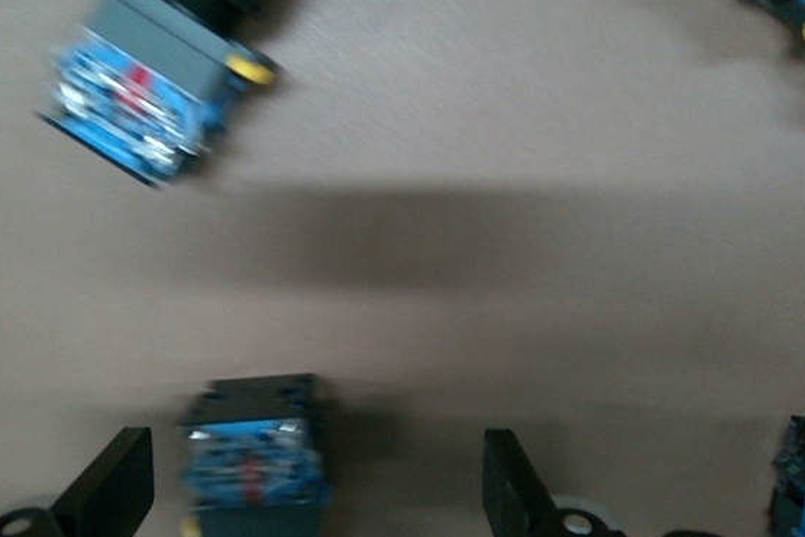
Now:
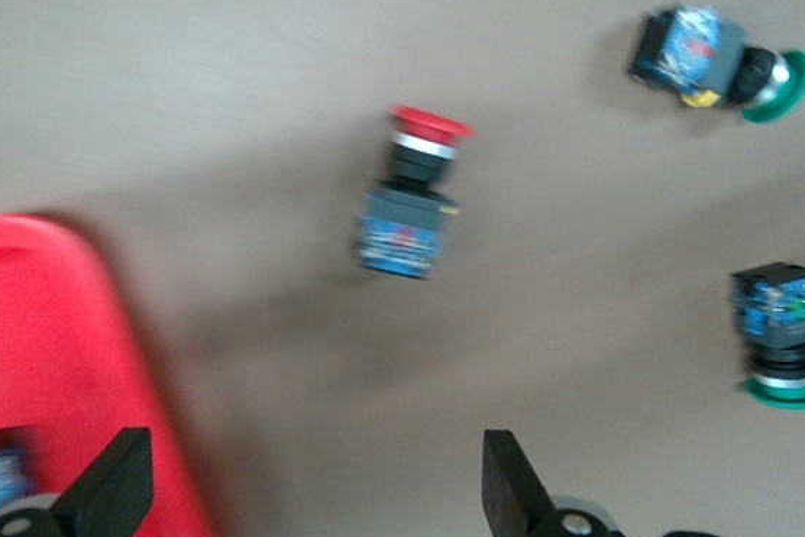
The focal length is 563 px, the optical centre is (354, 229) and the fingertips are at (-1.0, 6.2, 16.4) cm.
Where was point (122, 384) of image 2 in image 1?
out of view
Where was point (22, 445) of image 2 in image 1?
out of view
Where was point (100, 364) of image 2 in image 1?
out of view
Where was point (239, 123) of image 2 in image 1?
out of view
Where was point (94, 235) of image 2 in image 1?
out of view
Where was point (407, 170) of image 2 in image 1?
out of view
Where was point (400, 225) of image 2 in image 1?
[137, 62]
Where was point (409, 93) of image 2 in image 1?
out of view
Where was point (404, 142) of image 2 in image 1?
out of view
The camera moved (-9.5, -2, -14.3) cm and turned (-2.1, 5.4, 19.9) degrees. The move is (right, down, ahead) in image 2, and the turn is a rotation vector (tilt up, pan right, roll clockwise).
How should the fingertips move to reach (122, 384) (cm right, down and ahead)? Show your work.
Match in image 1: out of view, so can't triangulate
Depth by eye ~ 26.3 cm
Right of the camera ~ -11.0 cm
Down from the camera ~ 7.3 cm
Offset = (right, down, depth) - fingertips = (-11.0, 7.3, 26.3) - (-1.0, 6.2, 16.4) = (-10.0, 1.1, 9.9) cm
Is that point where the fingertips would close? no
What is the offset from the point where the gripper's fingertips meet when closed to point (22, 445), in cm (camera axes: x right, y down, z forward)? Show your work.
Match in image 1: out of view, so can't triangulate
Depth by eye ~ 28.0 cm
Right of the camera ~ -16.7 cm
Down from the camera ~ 10.9 cm
Offset = (right, down, depth) - fingertips = (-16.7, 10.9, 28.0) - (-1.0, 6.2, 16.4) = (-15.7, 4.7, 11.6) cm
Is that point where the fingertips would close? no
